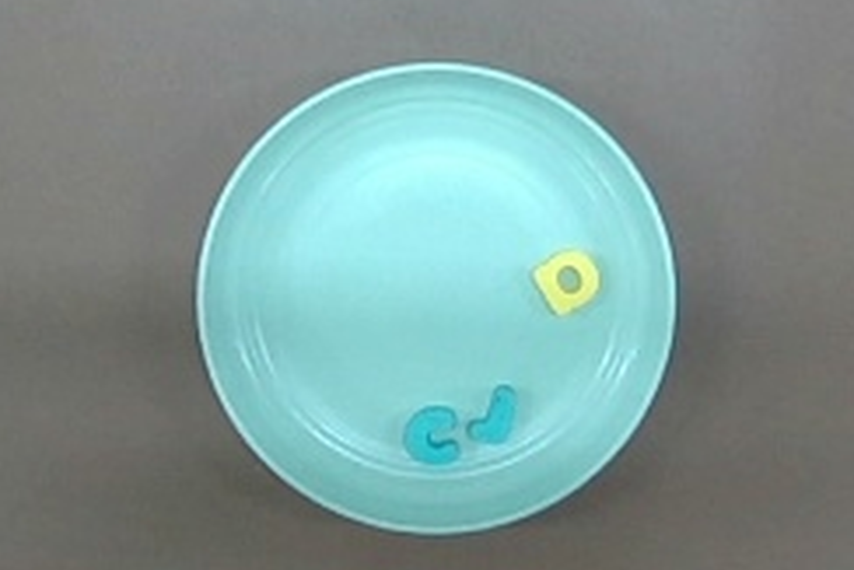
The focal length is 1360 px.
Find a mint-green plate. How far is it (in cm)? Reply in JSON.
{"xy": [383, 232], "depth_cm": 58.1}
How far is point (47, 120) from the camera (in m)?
0.580
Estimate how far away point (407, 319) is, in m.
0.585
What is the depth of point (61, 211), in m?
0.584
